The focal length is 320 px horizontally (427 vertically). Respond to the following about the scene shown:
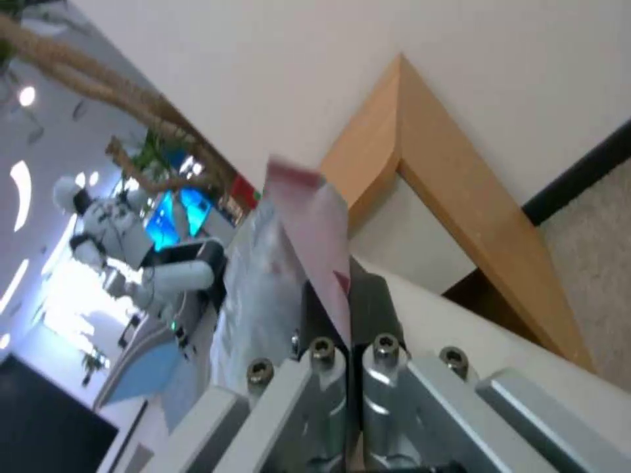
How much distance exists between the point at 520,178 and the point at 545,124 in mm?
100

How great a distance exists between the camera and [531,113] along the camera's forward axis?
66.6 centimetres

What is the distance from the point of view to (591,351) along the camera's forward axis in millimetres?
527

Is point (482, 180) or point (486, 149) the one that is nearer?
point (482, 180)

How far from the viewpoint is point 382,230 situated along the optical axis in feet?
1.410

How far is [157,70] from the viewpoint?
0.746 metres

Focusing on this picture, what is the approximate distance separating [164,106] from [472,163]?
105.7 cm

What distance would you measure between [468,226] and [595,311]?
32.9 centimetres

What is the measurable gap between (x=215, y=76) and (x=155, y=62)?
14.8 centimetres

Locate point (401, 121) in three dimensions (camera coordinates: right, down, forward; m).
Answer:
(0.114, -0.117, 0.434)

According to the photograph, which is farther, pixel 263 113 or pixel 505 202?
pixel 263 113

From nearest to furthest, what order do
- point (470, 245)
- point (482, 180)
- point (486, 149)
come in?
1. point (470, 245)
2. point (482, 180)
3. point (486, 149)

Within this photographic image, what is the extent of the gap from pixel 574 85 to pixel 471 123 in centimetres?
19.2

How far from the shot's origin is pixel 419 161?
40.4 cm

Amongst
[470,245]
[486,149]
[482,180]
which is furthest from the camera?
[486,149]

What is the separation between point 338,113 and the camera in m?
0.724

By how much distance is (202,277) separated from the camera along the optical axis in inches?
82.38

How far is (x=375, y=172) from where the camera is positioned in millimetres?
392

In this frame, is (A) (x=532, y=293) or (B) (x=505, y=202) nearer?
(A) (x=532, y=293)

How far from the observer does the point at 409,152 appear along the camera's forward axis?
0.397 meters

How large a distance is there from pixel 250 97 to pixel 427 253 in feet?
1.650

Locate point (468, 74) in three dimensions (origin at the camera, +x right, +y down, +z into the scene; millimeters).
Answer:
(309, -248, 650)

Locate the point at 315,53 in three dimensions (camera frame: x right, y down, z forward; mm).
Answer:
(-3, -289, 674)
